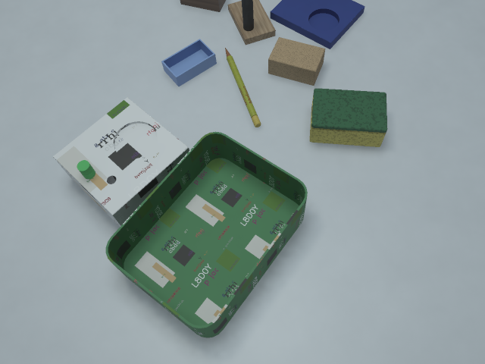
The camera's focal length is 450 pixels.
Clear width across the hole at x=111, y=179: 1 cm
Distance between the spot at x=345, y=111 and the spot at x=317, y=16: 21 cm
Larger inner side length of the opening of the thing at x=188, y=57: 6 cm
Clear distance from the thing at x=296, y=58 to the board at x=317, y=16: 3 cm
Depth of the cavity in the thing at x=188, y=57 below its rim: 2 cm
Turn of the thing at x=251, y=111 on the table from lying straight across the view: 72 deg
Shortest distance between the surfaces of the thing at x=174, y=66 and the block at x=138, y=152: 8 cm
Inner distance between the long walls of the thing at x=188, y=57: 4 cm
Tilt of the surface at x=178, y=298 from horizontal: 0 deg
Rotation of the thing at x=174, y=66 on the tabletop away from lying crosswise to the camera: 37 deg
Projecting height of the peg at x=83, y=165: 2 cm
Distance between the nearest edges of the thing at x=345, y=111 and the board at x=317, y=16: 11 cm
